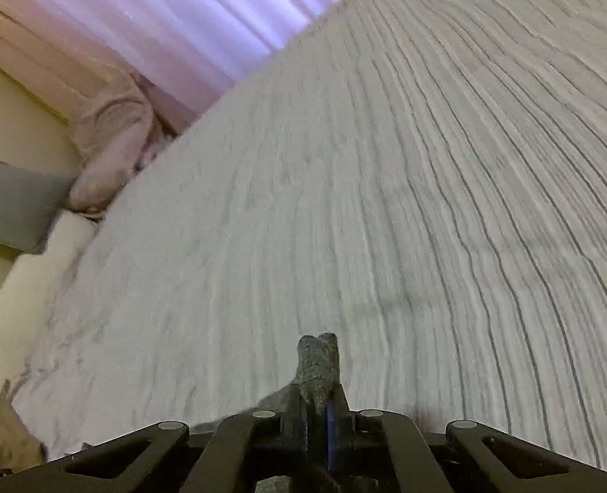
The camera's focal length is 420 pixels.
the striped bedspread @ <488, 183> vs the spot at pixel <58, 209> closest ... The striped bedspread @ <488, 183>
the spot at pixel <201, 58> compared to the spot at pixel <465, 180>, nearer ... The spot at pixel <465, 180>
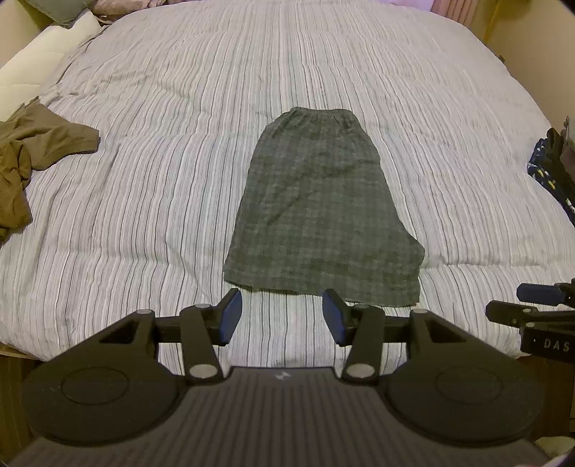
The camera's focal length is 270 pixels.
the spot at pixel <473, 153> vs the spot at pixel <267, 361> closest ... The spot at pixel <267, 361>
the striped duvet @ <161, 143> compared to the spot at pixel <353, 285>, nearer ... The spot at pixel <353, 285>
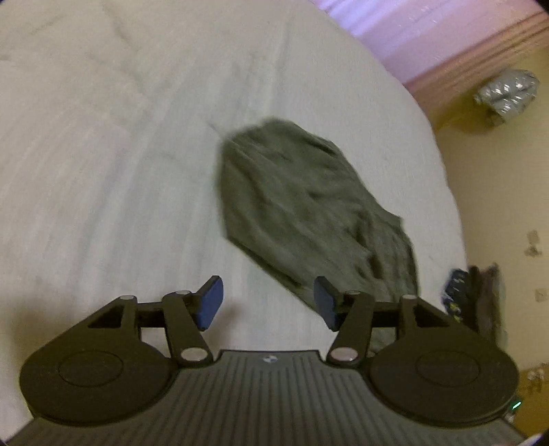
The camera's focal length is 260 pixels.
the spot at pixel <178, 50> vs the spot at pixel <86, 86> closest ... The spot at pixel <86, 86>
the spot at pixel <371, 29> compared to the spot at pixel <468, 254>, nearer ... The spot at pixel <371, 29>
